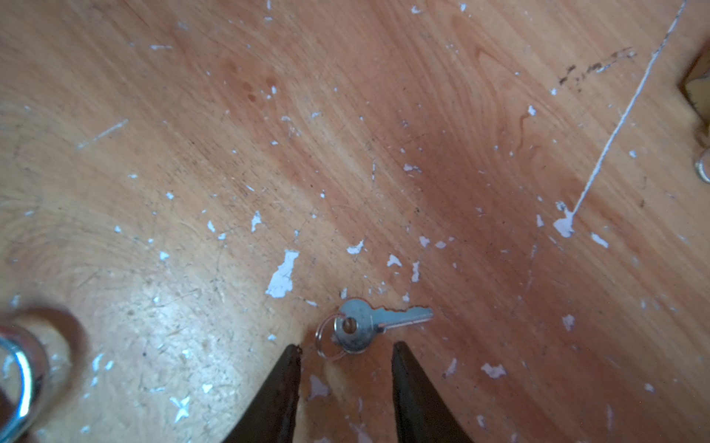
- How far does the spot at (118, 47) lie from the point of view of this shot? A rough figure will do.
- Maybe 110 millimeters.
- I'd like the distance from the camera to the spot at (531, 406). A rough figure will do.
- Close to 113 millimeters.
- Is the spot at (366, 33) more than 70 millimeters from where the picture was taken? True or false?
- True
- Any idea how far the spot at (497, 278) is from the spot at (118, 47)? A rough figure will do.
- Approximately 199 millimeters.
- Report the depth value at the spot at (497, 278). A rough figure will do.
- About 119 millimeters from the camera.
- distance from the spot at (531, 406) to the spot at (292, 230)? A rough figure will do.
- Estimated: 131 millimeters.
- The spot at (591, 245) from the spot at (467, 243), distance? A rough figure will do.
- My estimate is 68 millimeters.
